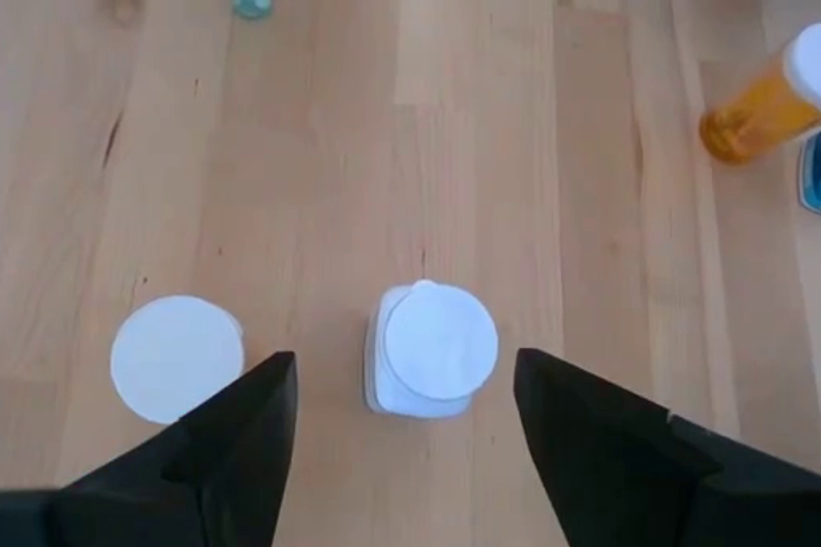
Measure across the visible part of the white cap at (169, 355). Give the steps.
Real size ≈ 4.6 cm
Edges: (117, 390), (231, 315)
Size in pixels = √((231 − 117)² + (390 − 315)²) = 136 px
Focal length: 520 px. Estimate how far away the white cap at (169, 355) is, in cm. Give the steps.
Depth = focal length × real size ÷ size in pixels = 520 × 4.6 ÷ 136 = 17.6 cm
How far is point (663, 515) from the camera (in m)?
0.064
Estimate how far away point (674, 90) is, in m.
0.311
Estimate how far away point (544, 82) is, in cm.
30.3
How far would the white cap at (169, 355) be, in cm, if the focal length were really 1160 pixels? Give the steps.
Depth = focal length × real size ÷ size in pixels = 1160 × 4.6 ÷ 136 = 39.2 cm
